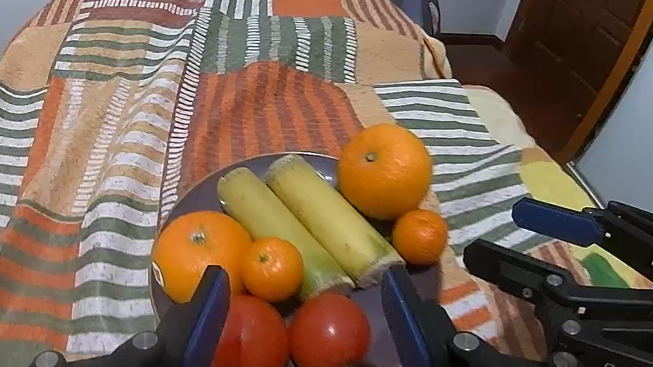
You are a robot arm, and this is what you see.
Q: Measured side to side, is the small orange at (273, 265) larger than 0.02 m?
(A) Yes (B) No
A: (A)
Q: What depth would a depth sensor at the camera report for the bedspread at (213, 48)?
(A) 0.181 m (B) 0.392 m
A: (B)
